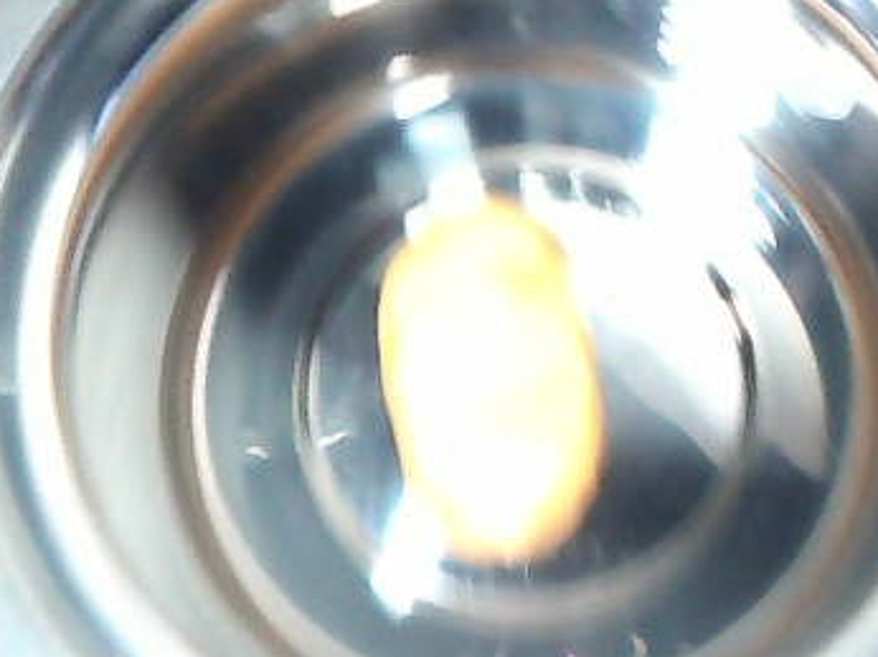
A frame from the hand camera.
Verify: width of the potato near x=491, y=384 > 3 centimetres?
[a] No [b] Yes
[b]
